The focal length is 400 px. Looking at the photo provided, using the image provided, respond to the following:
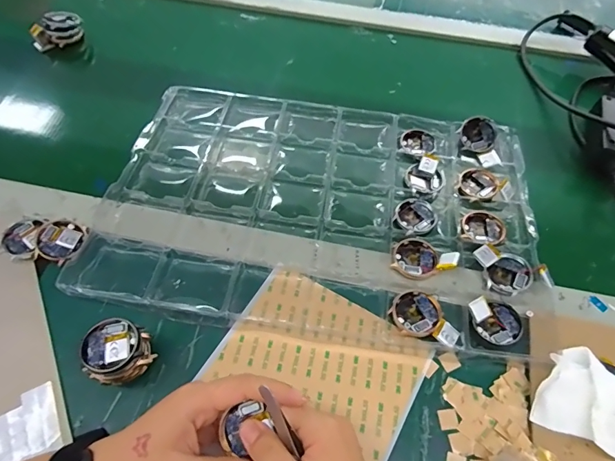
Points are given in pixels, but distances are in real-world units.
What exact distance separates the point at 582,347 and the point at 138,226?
0.43 metres

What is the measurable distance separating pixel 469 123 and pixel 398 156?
10.0cm

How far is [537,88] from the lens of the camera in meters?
0.56

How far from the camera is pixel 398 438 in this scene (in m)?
0.32

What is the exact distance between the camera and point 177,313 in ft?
1.19

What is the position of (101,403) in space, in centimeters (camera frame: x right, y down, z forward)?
(-17.0, 14.4, 32.8)

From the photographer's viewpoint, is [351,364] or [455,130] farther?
[455,130]

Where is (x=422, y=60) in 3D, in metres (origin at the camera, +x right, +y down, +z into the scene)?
(0.175, -0.256, 0.610)

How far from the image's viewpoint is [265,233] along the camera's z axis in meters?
0.42

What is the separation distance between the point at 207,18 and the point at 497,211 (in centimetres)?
51.3

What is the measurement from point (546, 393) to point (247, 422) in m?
0.24

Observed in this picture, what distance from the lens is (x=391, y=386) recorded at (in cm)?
33.8

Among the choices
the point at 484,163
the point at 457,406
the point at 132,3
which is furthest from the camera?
the point at 132,3

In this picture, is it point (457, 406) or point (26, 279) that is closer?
point (457, 406)

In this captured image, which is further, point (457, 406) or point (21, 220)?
point (21, 220)

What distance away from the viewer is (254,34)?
62.7cm

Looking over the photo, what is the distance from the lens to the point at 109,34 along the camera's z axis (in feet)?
2.05

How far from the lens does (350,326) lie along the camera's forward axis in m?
0.37

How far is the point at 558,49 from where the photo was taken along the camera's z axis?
0.61 metres

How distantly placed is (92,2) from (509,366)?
2.508 ft

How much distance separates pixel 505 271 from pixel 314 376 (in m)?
0.21

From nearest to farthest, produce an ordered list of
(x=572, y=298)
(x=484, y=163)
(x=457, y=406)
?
(x=457, y=406), (x=572, y=298), (x=484, y=163)

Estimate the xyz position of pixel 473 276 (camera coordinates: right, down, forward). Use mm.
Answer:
(167, 47, 397)
